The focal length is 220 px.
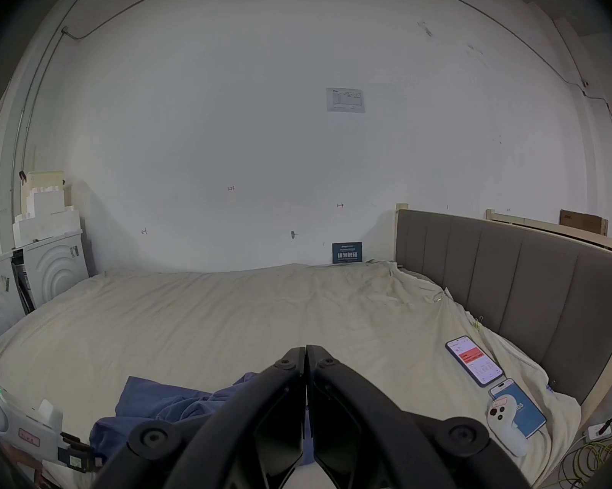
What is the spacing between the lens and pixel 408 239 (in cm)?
97.4

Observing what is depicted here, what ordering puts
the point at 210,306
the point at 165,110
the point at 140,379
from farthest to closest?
the point at 165,110, the point at 210,306, the point at 140,379

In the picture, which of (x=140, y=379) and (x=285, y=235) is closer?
(x=140, y=379)

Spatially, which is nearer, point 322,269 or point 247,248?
point 322,269

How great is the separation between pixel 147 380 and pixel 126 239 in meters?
1.239

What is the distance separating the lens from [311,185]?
1.161 m

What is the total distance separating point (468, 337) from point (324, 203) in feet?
3.092

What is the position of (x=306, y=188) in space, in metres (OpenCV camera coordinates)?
(0.003, -0.309, 1.161)

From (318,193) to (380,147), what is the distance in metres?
0.458

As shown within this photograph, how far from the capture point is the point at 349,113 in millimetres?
1085

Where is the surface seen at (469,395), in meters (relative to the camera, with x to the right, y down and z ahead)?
(0.323, 0.295, 0.273)

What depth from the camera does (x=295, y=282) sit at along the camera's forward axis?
3.076ft

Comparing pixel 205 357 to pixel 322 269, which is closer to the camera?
pixel 205 357

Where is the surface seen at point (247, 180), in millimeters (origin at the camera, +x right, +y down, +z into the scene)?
(-324, -356, 1137)

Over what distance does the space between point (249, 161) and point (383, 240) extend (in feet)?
2.935

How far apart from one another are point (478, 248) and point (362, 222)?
0.745m

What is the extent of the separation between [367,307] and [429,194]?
931 millimetres

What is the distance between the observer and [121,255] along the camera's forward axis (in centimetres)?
117.7

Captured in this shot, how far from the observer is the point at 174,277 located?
1.045 metres

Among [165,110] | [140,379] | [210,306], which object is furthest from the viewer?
[165,110]

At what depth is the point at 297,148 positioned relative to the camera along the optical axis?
43.96 inches

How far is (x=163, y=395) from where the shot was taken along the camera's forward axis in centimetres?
31.2

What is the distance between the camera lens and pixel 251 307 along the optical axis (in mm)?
713
